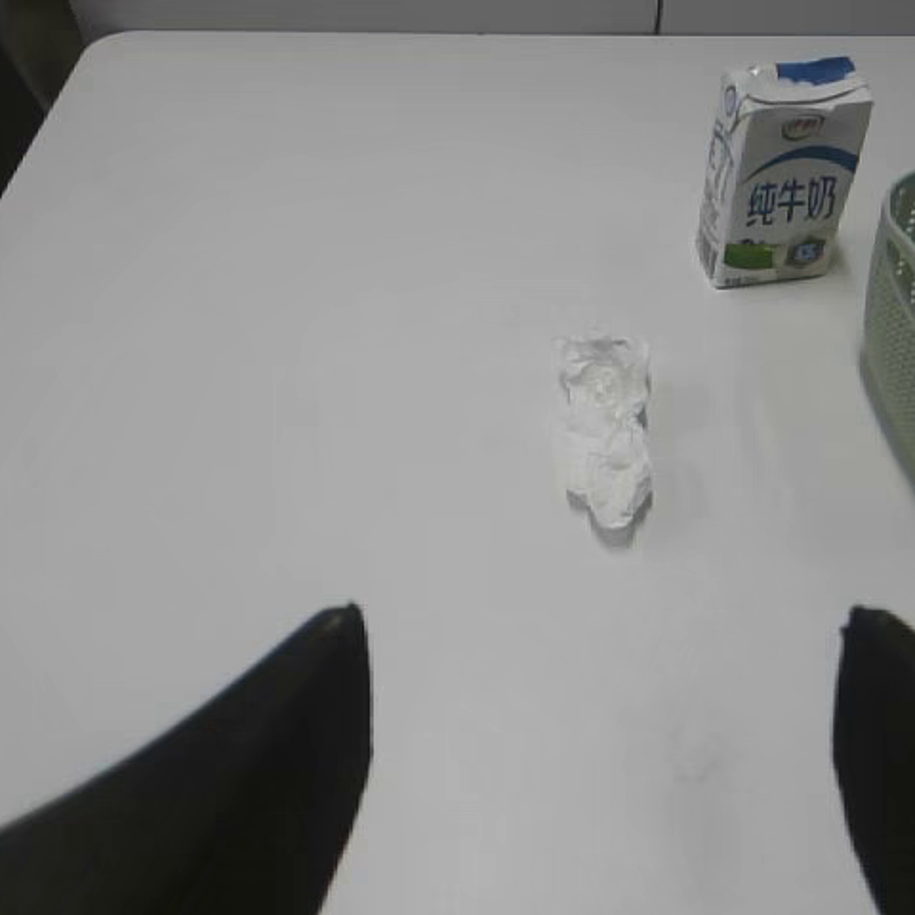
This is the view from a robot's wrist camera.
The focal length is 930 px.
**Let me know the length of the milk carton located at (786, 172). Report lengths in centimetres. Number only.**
10.9

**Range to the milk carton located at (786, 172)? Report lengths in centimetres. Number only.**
44.7

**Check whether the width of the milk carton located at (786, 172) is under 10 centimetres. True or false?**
True.

